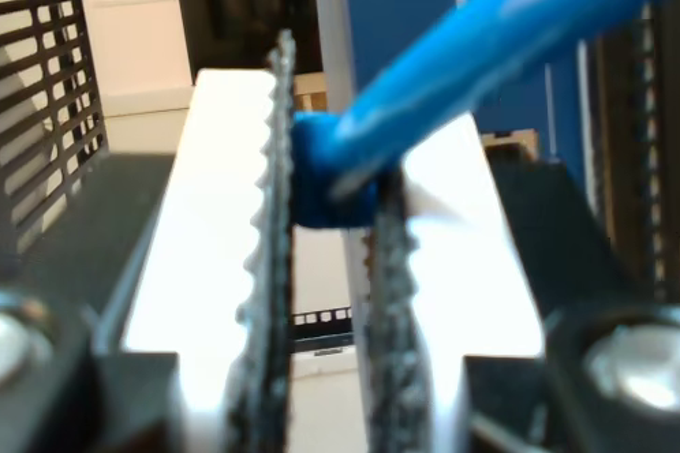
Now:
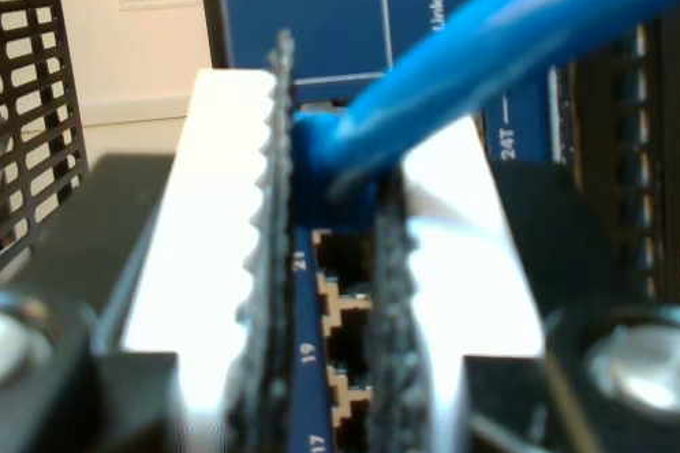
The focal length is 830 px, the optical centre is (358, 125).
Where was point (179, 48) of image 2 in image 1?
[156, 43]
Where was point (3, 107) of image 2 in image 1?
[46, 120]
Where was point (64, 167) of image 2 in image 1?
hidden
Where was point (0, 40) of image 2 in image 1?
[41, 59]
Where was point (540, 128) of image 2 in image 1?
[576, 155]
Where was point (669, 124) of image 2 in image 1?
[670, 153]
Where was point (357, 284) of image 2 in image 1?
hidden
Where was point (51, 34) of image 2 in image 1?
[77, 49]
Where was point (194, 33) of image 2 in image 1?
[171, 28]
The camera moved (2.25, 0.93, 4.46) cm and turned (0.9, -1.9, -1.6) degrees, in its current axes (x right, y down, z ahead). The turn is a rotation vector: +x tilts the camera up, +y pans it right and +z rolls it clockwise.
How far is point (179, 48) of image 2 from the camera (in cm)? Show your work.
Match in image 1: (156, 43)
Lens distortion: small
With the camera's turn undone = (156, 43) rotated by (-0.9, 1.9, 1.6) degrees = (187, 52)
Disparity in x = 187 − 179 = 8 px, too small to triangulate
Estimated depth ≈ 300.2 cm
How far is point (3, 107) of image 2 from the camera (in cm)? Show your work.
Match in image 1: (46, 120)
Lens distortion: small
With the camera's turn undone = (46, 120) rotated by (-0.9, 1.9, 1.6) degrees = (77, 125)
Disparity in x = 77 − 3 = 74 px
Pixels from centre = 77 − 358 = -281 px
Depth = (focal length × move right − pixels from centre × move ahead) ÷ disparity = (830 × 2.25 − (-281) × 4.46) ÷ 74 = (1867.5 − (-1253.26)) ÷ 74 = 3120.76 ÷ 74 = 42.2 cm
